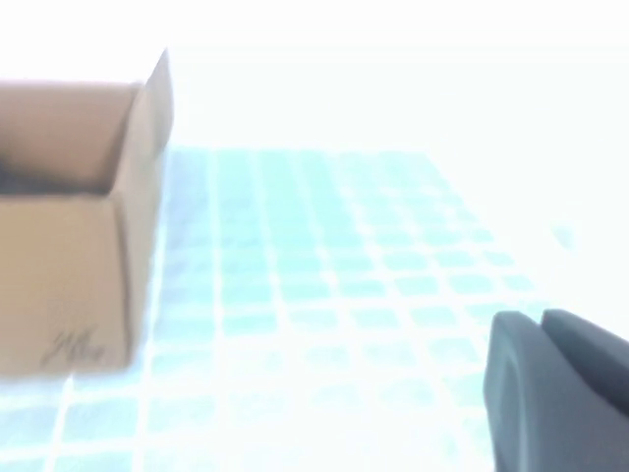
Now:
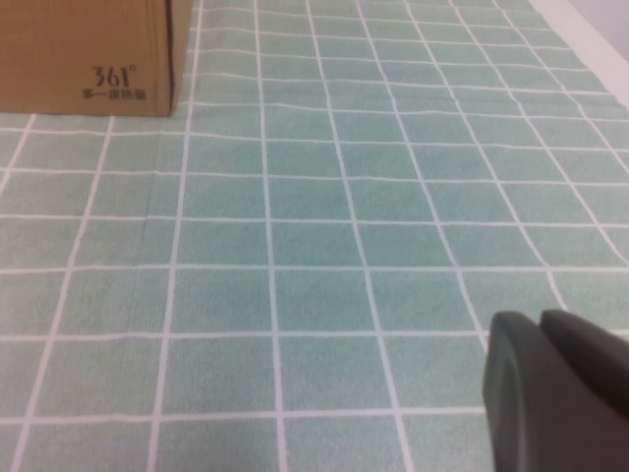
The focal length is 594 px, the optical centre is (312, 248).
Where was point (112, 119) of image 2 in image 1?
[70, 377]
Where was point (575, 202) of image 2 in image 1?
hidden
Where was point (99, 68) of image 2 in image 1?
[60, 333]
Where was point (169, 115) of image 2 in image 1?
[126, 367]
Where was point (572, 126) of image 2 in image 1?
hidden
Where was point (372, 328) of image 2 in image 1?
out of view
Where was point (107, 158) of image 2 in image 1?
[63, 429]
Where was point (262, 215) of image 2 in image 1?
out of view
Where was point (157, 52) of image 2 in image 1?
[114, 316]
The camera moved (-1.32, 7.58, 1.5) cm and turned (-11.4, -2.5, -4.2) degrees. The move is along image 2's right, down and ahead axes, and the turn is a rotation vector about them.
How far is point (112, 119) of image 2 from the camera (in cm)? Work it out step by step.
In image 1: (70, 377)
Lens distortion: small
Corrected for the turn = (70, 377) rotated by (11.4, 2.5, 4.2) degrees = (100, 239)
Disparity in y = 239 - 119 = 120 px
Pixels from centre = 239 - 248 = -9 px
Depth = (focal length × move down - pixels from centre × move ahead) / disparity = (594 × 7.58 - (-9) × 1.5) / 120 = (4502.52 - (-13.5)) / 120 = 4516.02 / 120 = 37.6 cm
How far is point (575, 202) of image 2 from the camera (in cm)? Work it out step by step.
In image 1: hidden, so can't triangulate
Depth by eye ≈ 36.6 cm
